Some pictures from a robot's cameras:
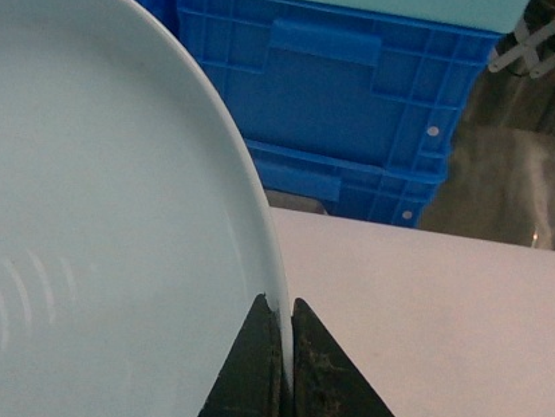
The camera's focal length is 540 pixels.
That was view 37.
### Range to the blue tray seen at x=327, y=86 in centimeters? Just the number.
55.2

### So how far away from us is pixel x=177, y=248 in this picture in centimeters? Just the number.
11.3

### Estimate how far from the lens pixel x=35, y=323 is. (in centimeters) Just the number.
12.1

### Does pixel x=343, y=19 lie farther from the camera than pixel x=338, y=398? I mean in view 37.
yes

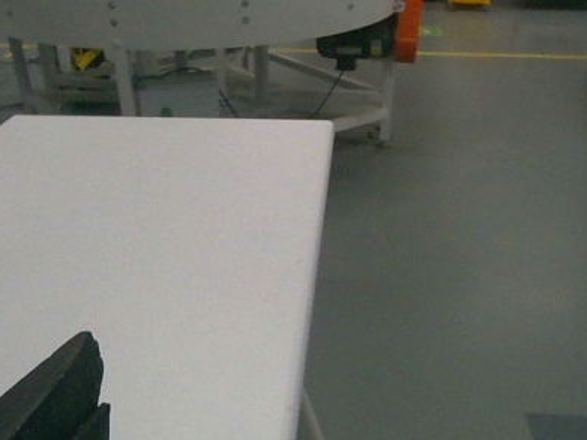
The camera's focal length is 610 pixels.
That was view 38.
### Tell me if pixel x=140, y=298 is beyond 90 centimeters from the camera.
no

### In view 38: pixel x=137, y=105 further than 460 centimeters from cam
no

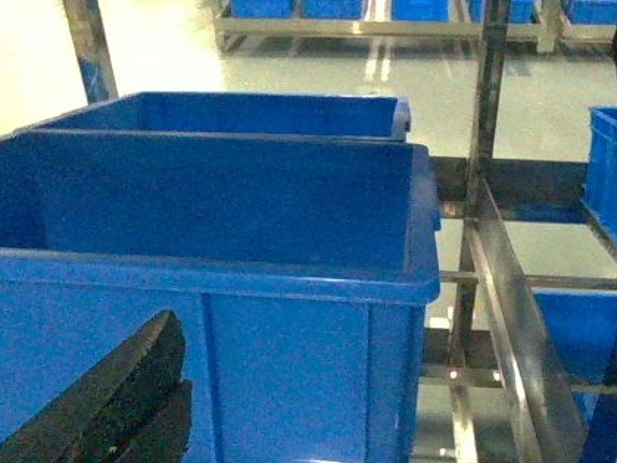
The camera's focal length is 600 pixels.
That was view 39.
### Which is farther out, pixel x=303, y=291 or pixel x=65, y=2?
pixel x=65, y=2

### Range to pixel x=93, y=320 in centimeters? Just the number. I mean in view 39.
40.9

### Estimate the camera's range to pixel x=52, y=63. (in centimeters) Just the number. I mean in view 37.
12.5

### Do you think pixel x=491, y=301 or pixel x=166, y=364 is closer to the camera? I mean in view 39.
pixel x=166, y=364

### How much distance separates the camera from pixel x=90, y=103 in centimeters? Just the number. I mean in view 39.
96.6

